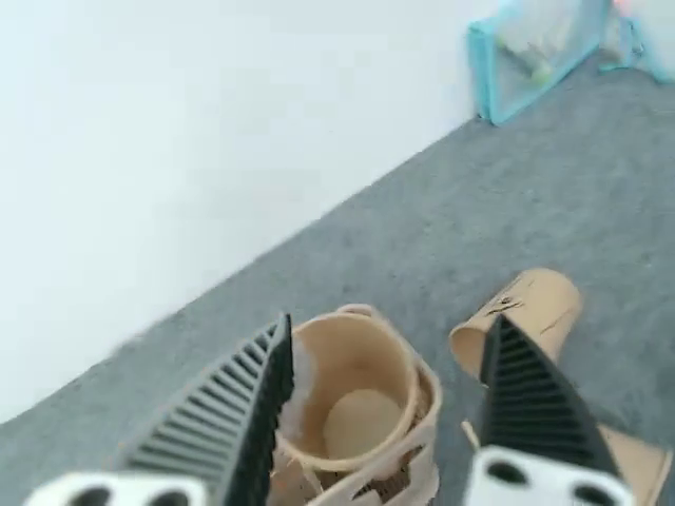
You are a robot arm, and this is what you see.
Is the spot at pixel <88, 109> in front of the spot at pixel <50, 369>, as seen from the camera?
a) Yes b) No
a

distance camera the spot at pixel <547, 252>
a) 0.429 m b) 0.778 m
a

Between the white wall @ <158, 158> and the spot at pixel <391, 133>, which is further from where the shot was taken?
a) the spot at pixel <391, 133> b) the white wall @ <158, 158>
a

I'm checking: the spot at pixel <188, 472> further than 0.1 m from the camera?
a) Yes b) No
b

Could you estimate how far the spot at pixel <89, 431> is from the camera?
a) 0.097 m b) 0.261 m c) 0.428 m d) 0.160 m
c

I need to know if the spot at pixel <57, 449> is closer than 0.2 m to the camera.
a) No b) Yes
a

